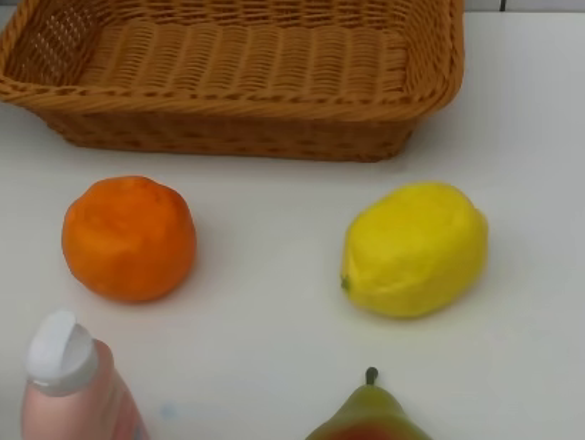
[INFO] sensor-to-pixel (253, 435) distance: 428 millimeters.
[INFO] pixel (141, 413) depth from viewpoint: 441 millimeters.
[INFO] pixel (403, 396) compared to pixel (231, 197), nearer: Pixel (403, 396).
[INFO] camera range to pixel (297, 372): 452 millimeters.
